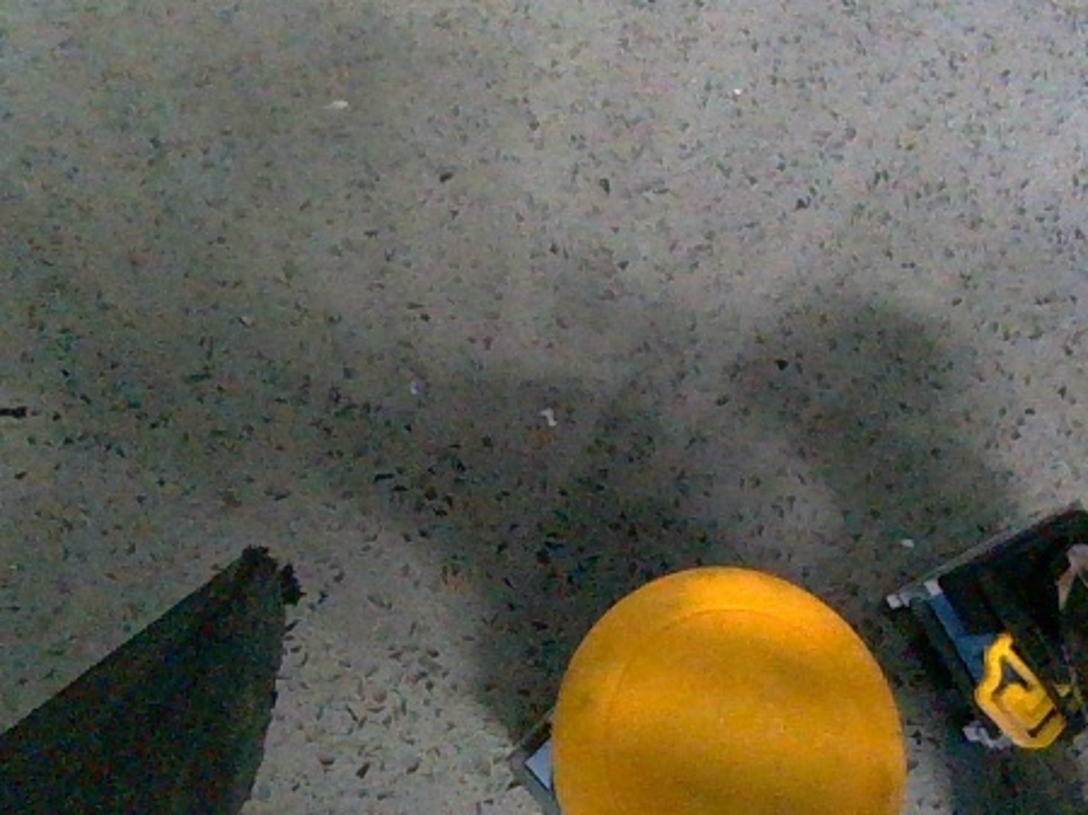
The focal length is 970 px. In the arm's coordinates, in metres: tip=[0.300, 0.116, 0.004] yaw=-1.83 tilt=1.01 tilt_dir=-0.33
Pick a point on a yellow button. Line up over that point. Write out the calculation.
Yellow button: at (726, 753)
Spot straight below the gripper: (656, 597)
Gap right in the picture ~ 0.006 m
Gap up in the picture ~ -0.016 m
Picture right, in the arm's axes = (cos(yaw), sin(yaw)) = (cos(-1.83), sin(-1.83)) = (-0.256, -0.967)
Picture up, in the arm's axes = (-sin(yaw), cos(yaw)) = (0.967, -0.256)
Move = gap right * picture right + gap up * picture up = 0.006 * (-0.256, -0.967) + (-0.016) * (0.967, -0.256) = (-0.017, -0.002) m
New position = tip + move = (0.300, 0.116) + (-0.017, -0.002) = (0.283, 0.114) m
Distance to move = sqrt((-0.017)**2 + (-0.002)**2) = 0.017 m
Lined up already (within 0.02 m)? 0.017 < 0.02, so yes
